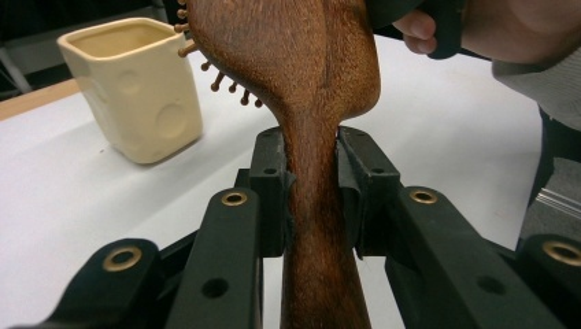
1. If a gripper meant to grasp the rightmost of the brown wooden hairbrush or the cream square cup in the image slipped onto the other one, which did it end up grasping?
The cream square cup.
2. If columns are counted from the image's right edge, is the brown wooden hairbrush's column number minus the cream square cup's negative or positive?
Negative.
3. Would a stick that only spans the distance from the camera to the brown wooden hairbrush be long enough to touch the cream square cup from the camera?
No.
